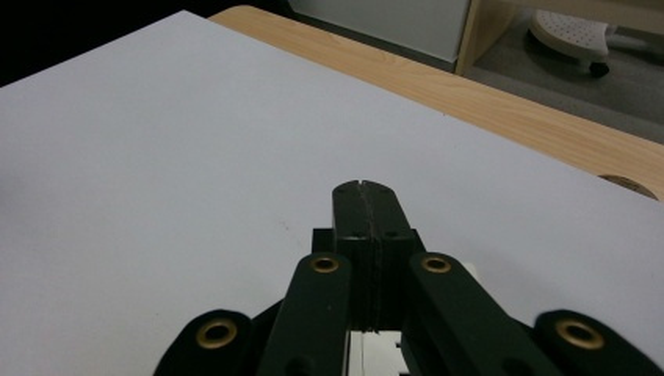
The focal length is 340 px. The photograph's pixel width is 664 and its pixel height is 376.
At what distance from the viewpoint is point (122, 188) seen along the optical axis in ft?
0.868

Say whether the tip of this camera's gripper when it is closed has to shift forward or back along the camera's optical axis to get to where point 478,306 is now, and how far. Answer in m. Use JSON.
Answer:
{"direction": "back", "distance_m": 0.055}

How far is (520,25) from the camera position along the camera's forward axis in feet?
5.542

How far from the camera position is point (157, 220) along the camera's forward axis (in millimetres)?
242

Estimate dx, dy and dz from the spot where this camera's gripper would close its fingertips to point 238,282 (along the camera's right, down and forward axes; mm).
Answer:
(-66, 52, 96)

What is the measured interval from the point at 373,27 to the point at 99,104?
4.480 feet

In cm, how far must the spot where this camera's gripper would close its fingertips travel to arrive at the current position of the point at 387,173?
15.4

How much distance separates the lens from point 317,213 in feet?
0.787

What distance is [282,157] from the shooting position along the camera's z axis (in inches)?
10.96

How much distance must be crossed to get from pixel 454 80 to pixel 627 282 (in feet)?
0.819

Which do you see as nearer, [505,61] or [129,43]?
[129,43]

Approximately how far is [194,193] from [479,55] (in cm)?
158.6

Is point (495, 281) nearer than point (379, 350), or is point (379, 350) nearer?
point (379, 350)

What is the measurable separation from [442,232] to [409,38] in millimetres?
1391

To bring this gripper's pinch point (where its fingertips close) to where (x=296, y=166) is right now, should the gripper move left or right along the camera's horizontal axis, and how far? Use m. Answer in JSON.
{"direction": "left", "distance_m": 0.036}

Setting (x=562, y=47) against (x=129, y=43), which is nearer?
(x=129, y=43)

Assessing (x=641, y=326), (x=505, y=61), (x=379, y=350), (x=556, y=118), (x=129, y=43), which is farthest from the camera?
(x=505, y=61)

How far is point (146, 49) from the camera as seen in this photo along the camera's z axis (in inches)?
16.29

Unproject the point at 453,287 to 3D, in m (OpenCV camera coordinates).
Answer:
(0.022, 0.018, 0.062)

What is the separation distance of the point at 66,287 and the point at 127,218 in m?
0.055

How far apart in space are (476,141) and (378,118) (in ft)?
0.281

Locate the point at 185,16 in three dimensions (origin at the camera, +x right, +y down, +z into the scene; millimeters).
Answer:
(-203, -238, 471)

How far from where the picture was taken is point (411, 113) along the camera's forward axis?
30.8cm

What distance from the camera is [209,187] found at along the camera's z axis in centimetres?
26.1

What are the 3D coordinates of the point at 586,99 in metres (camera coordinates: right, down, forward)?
(0.973, -0.337, 1.289)

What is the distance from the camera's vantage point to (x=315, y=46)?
17.10 inches

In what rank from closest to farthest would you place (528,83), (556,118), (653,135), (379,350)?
(379,350) → (556,118) → (653,135) → (528,83)
